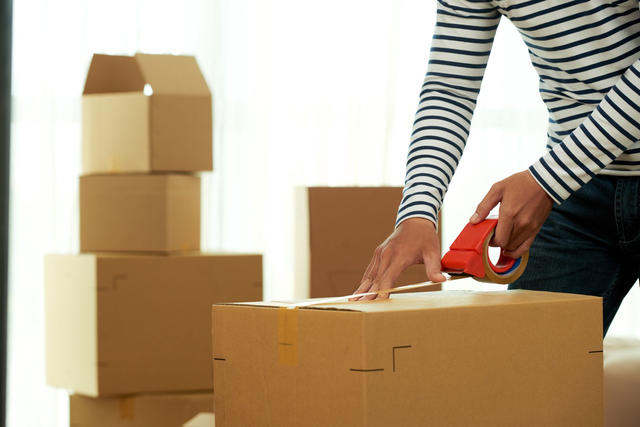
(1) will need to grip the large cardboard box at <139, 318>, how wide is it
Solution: 0.53 m.
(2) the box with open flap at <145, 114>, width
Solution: 0.36 m.
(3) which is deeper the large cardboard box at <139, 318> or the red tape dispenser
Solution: The large cardboard box.
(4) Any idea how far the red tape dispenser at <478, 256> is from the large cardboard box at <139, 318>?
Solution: 1.43 m.
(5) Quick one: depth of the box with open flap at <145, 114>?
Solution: 2.89 m.
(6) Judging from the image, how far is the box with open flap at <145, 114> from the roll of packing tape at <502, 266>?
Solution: 1.43 m.
